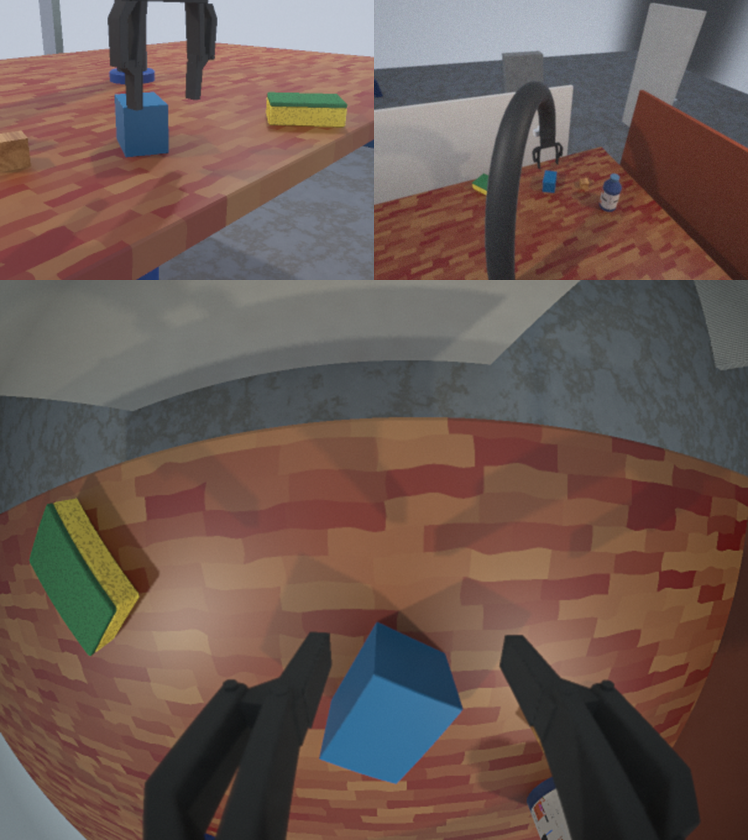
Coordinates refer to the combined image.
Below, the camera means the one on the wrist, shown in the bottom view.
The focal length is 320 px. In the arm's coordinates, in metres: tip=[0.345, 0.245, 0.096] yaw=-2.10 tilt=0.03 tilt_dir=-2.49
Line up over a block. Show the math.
Block: at (390, 707)
Going straight down, the gripper lands at: (407, 596)
Gap right in the image ~ -0.010 m
Gap up in the image ~ -0.034 m
Image right, in the arm's axes = (cos(yaw), sin(yaw)) = (cos(-2.10), sin(-2.10)) = (-0.505, -0.863)
Image up, in the arm's axes = (-sin(yaw), cos(yaw)) = (0.863, -0.505)
Move = gap right * image right + gap up * image up = -0.010 * (-0.505, -0.863) + (-0.034) * (0.863, -0.505) = (-0.024, 0.026) m
New position = tip + move = (0.345, 0.245) + (-0.024, 0.026) = (0.321, 0.271) m
Distance to move = sqrt((-0.024)**2 + 0.026**2) = 0.035 m
Already lined up (within 0.02 m)? 0.035 >= 0.02, so no
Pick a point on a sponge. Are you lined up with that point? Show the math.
Sponge: at (80, 575)
Going straight down, the gripper lands at: (407, 596)
Gap right in the image ~ -0.210 m
Gap up in the image ~ 0.018 m
Image right, in the arm's axes = (cos(yaw), sin(yaw)) = (cos(-2.10), sin(-2.10)) = (-0.505, -0.863)
Image up, in the arm's axes = (-sin(yaw), cos(yaw)) = (0.863, -0.505)
Move = gap right * image right + gap up * image up = -0.210 * (-0.505, -0.863) + 0.018 * (0.863, -0.505) = (0.122, 0.172) m
New position = tip + move = (0.345, 0.245) + (0.122, 0.172) = (0.467, 0.417) m
Distance to move = sqrt(0.122**2 + 0.172**2) = 0.211 m
Lined up (within 0.02 m)? 0.211 >= 0.02, so no
